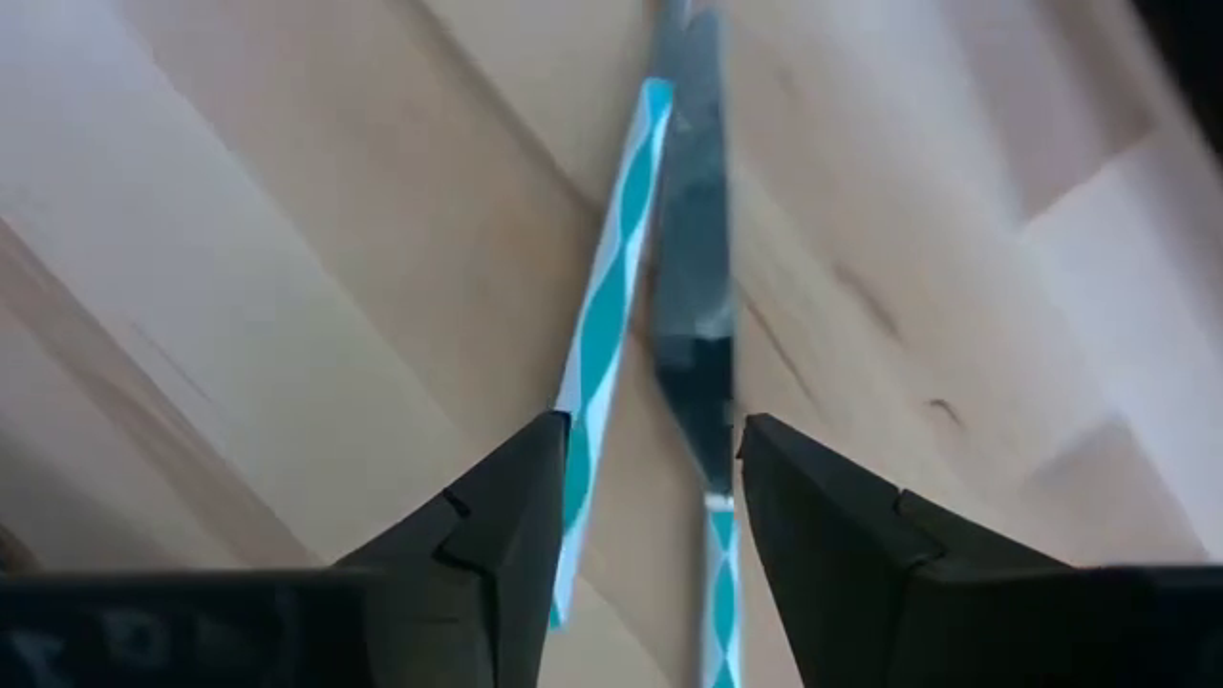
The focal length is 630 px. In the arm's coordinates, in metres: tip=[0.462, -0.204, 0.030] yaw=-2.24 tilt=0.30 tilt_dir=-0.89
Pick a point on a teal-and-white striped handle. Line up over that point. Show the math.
Teal-and-white striped handle: pixel (612, 287)
Where the gripper would land: (642, 410)
Gap right in the picture ~ -0.007 m
Gap up in the picture ~ 0.029 m
Picture right, in the arm's axes = (cos(yaw), sin(yaw)) = (cos(-2.24), sin(-2.24)) = (-0.620, -0.784)
Picture up, in the arm's axes = (-sin(yaw), cos(yaw)) = (0.784, -0.620)
Move = gap right * picture right + gap up * picture up = -0.007 * (-0.620, -0.784) + 0.029 * (0.784, -0.620) = (0.027, -0.012) m
Goal = tip + move = (0.462, -0.204) + (0.027, -0.012) = (0.489, -0.216) m
Length of the move = sqrt(0.027**2 + (-0.012)**2) = 0.030 m
Lined up before the move (within 0.02 m)? 0.030 >= 0.02, so no
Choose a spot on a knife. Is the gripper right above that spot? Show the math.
Knife: pixel (692, 287)
Where the gripper would land: (642, 410)
Gap right in the picture ~ 0.011 m
Gap up in the picture ~ 0.029 m
Picture right, in the arm's axes = (cos(yaw), sin(yaw)) = (cos(-2.24), sin(-2.24)) = (-0.620, -0.784)
Picture up, in the arm's axes = (-sin(yaw), cos(yaw)) = (0.784, -0.620)
Move = gap right * picture right + gap up * picture up = 0.011 * (-0.620, -0.784) + 0.029 * (0.784, -0.620) = (0.016, -0.027) m
Goal = tip + move = (0.462, -0.204) + (0.016, -0.027) = (0.478, -0.231) m
Length of the move = sqrt(0.016**2 + (-0.027)**2) = 0.031 m
Lined up (within 0.02 m)? 0.031 >= 0.02, so no
